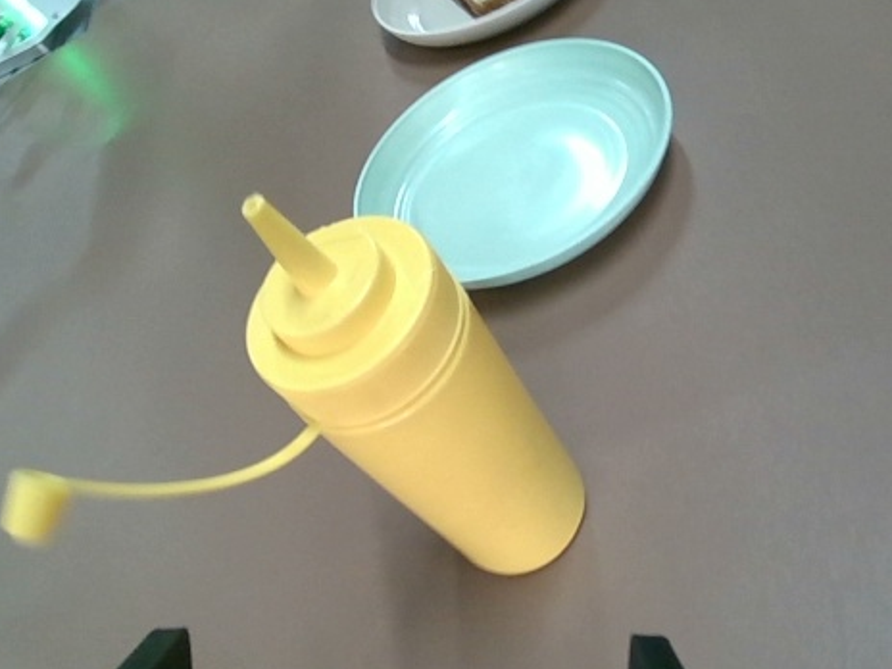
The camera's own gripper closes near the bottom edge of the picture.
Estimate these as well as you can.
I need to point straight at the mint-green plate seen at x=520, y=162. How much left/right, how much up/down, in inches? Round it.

2 in right, 6 in up

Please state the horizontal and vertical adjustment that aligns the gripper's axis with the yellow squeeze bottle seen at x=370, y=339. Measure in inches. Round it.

1 in left, 3 in up

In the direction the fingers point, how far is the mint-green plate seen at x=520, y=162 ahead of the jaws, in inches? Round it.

12 in

